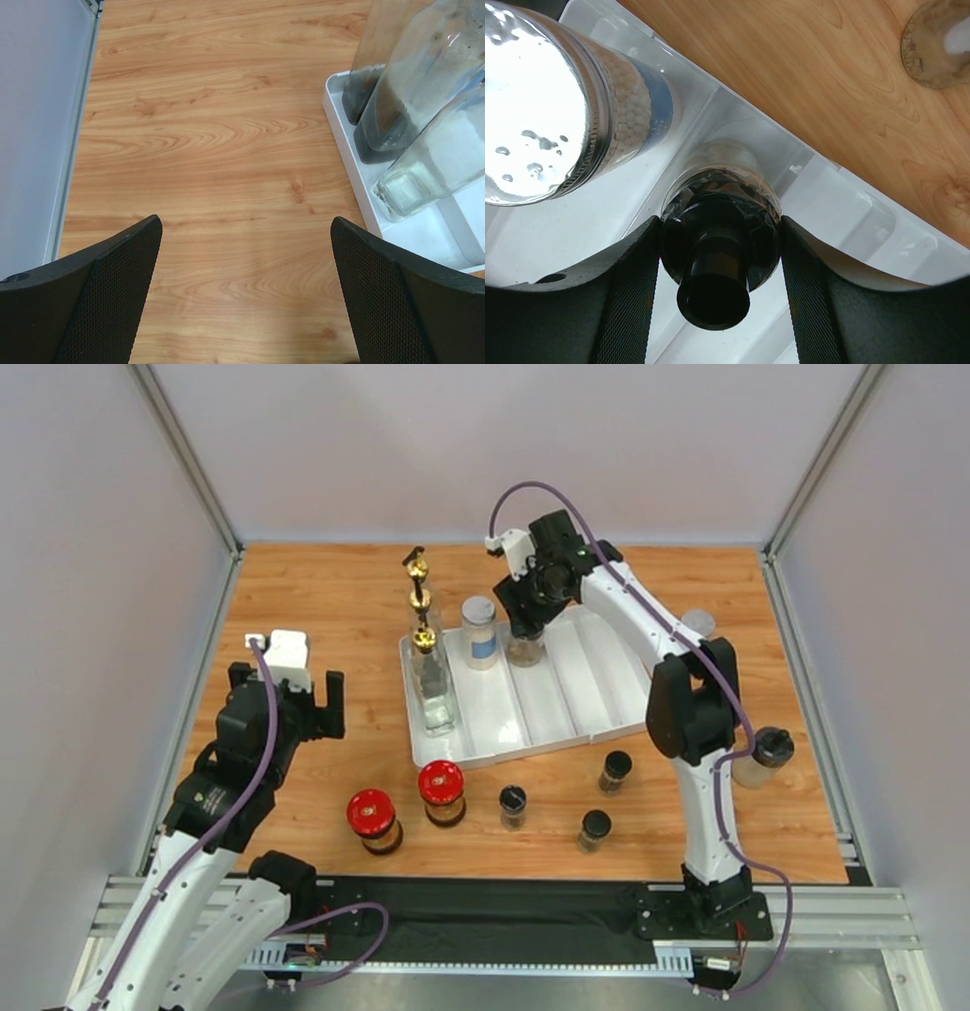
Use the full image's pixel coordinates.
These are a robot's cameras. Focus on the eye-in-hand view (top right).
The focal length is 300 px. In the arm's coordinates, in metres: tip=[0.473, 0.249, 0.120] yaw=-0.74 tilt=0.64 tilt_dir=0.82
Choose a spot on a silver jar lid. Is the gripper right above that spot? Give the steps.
Silver jar lid: at (530, 99)
Going straight down, the gripper lands at: (721, 220)
Error right in the picture ≈ -0.051 m
Error up in the picture ≈ 0.058 m
Picture right, in the arm's axes = (cos(yaw), sin(yaw)) = (cos(-0.74), sin(-0.74)) = (0.738, -0.674)
Picture up, in the arm's axes = (-sin(yaw), cos(yaw)) = (0.674, 0.738)
Move = error right × picture right + error up × picture up = -0.051 × (0.738, -0.674) + 0.058 × (0.674, 0.738) = (0.001, 0.077) m
New position = tip + move = (0.473, 0.249) + (0.001, 0.077) = (0.474, 0.326) m
Distance to move = √(0.001² + 0.077²) = 0.077 m
Lined up (within 0.02 m)? 0.077 ≥ 0.02, so no
